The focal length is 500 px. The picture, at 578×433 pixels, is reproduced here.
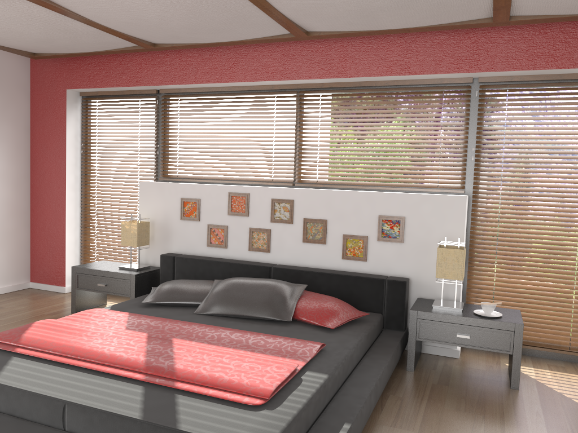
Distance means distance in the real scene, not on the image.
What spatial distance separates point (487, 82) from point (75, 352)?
3363 millimetres

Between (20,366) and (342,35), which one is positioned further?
(342,35)

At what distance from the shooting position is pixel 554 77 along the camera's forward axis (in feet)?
11.8

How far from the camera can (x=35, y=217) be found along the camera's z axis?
5337 mm

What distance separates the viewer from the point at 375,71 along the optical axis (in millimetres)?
3921

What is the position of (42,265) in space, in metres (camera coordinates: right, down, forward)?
(-2.64, 0.53, 5.34)

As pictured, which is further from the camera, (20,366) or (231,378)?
(20,366)

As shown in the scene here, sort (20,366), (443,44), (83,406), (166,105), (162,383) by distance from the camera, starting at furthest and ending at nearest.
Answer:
(166,105) → (443,44) → (20,366) → (162,383) → (83,406)

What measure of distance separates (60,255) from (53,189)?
0.69 m

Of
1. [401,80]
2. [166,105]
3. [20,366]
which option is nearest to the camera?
[20,366]

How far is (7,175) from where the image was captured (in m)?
5.08

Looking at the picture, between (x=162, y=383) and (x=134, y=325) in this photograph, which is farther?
(x=134, y=325)

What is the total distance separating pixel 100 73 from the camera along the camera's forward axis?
16.1 ft

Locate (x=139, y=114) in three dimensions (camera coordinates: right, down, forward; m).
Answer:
(-1.49, -1.02, 5.00)

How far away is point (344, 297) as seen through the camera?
3.81 meters

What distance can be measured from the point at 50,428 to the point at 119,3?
248 cm

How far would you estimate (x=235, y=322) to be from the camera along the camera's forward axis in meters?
3.32

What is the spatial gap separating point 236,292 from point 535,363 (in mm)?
2232

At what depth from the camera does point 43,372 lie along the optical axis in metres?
2.39

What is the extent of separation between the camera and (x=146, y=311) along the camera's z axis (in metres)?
3.51

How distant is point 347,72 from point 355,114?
37 centimetres

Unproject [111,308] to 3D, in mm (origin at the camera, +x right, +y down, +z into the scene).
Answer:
(-1259, 655, 3551)

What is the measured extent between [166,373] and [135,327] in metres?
0.80
